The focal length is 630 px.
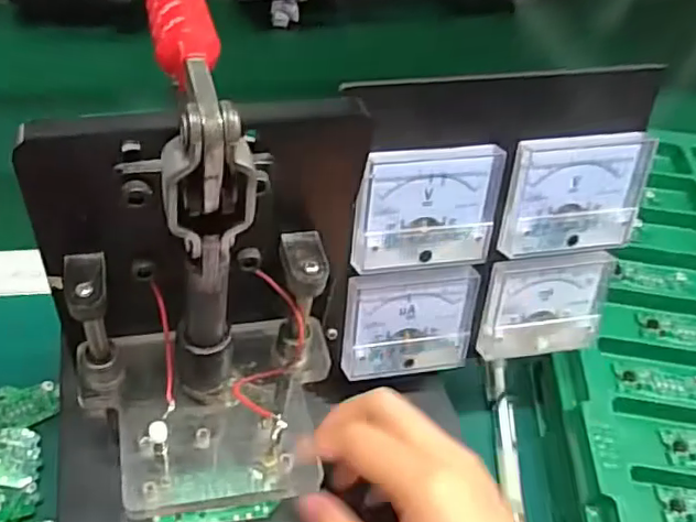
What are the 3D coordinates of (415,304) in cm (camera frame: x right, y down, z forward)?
(3.1, 2.2, 33.6)

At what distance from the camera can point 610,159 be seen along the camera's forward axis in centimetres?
33.1

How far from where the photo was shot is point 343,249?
0.311 m

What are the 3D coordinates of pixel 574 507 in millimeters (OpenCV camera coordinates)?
(118, 134, 380)

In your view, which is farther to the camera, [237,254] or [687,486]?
[687,486]

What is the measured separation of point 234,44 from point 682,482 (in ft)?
1.981

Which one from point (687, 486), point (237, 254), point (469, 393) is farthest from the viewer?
point (469, 393)

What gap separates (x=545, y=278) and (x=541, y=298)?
13mm

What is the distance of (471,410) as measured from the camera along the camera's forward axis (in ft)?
1.433

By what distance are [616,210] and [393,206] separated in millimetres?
115

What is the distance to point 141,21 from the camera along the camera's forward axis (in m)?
0.697

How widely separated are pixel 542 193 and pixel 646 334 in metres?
0.185

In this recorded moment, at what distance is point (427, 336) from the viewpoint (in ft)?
1.132

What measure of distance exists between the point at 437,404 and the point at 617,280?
0.189 metres

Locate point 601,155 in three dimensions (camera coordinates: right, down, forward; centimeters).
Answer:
(11.5, -5.0, 32.7)

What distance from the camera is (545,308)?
368 mm

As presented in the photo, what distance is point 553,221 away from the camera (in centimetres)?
33.1

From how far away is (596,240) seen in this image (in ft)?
1.125

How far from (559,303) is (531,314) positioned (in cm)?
1.7

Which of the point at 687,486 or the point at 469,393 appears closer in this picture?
the point at 687,486

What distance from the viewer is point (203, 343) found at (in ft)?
0.765

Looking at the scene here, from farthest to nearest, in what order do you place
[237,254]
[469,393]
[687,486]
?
[469,393] → [687,486] → [237,254]
